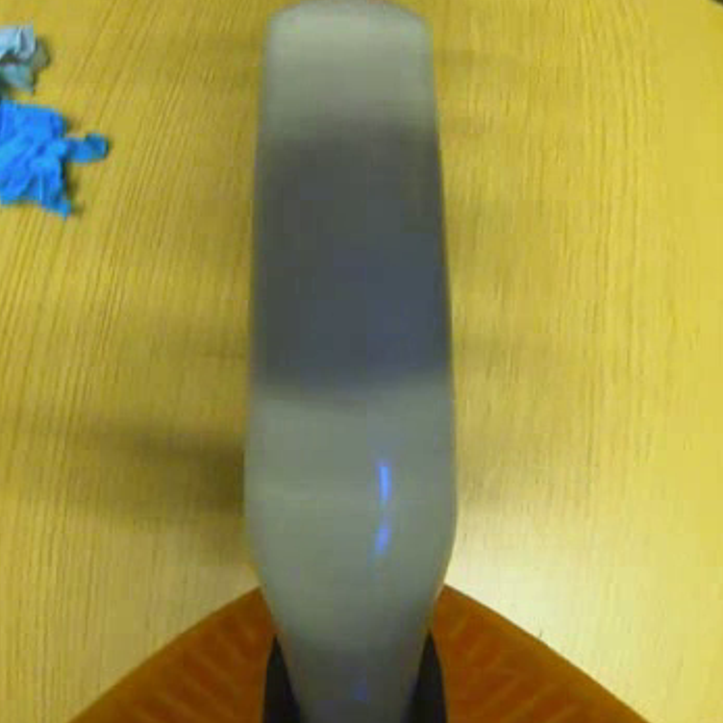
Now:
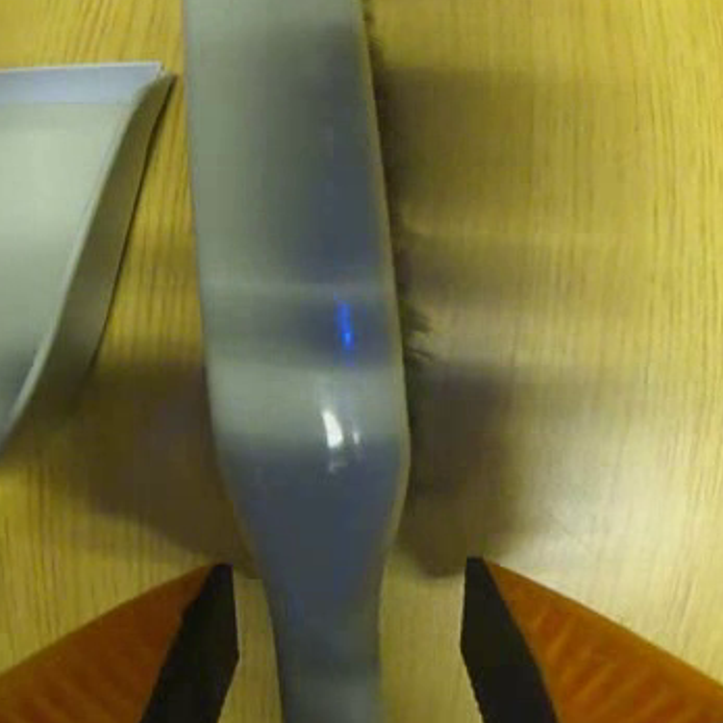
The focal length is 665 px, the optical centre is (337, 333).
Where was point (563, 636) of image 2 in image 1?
on the gripper
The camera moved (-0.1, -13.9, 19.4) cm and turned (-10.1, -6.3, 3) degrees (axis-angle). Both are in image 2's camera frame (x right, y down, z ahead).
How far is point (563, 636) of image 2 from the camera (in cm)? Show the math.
Match in image 1: it moves with the camera, so can't triangulate
Depth by eye ≈ 10.0 cm
